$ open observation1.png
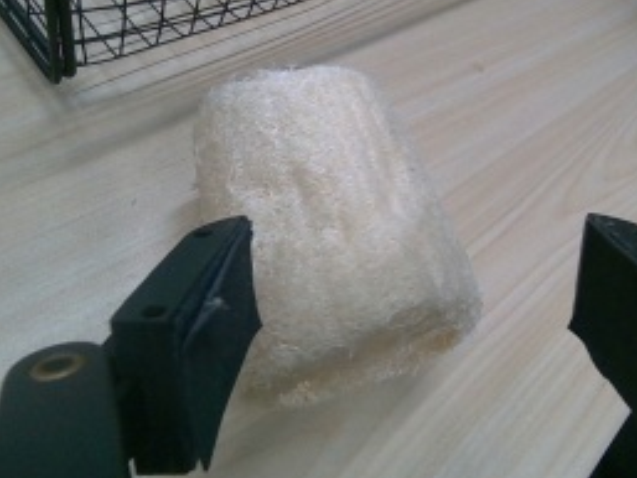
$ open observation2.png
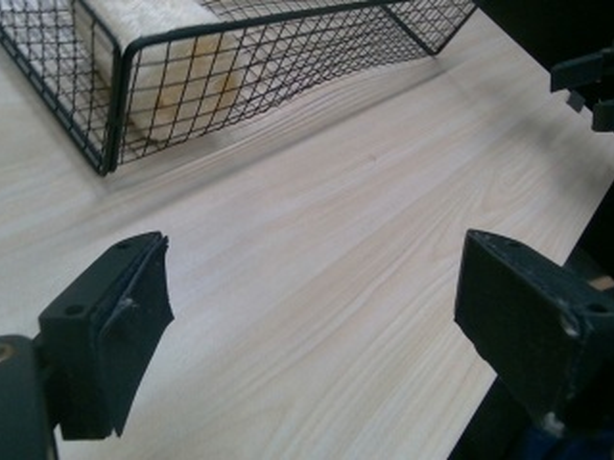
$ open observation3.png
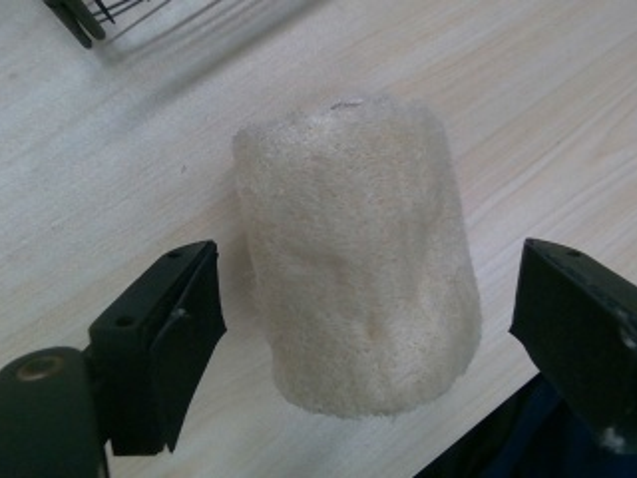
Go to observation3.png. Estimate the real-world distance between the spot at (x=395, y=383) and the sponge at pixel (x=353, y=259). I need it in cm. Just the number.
3
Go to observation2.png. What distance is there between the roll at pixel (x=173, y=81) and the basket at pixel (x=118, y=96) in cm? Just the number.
4
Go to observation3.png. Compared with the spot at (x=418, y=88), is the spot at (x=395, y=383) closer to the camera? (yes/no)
Yes
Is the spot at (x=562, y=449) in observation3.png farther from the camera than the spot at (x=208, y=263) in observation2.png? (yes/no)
Yes
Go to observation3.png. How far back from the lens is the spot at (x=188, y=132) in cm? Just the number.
14
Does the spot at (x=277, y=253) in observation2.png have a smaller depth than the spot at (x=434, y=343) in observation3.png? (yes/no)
No
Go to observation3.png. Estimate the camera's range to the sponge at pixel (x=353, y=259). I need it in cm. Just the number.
10
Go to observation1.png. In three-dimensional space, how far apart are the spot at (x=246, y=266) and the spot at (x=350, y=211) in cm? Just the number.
4
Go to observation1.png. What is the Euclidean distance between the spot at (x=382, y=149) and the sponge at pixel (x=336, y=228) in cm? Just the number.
3
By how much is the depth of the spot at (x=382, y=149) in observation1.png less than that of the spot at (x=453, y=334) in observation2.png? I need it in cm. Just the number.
12
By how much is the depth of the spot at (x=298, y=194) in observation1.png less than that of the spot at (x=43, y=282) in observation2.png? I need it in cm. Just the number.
4
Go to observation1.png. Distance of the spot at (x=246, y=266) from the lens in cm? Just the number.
9
